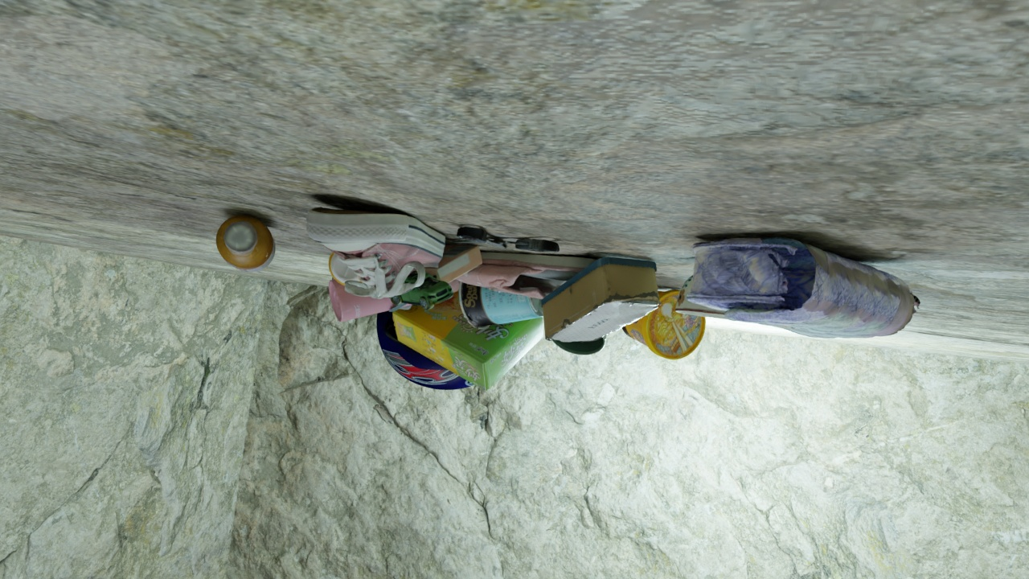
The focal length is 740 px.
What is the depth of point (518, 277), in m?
0.991
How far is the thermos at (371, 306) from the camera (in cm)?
114.7
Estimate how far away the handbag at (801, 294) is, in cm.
67.3
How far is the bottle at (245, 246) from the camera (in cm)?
95.2
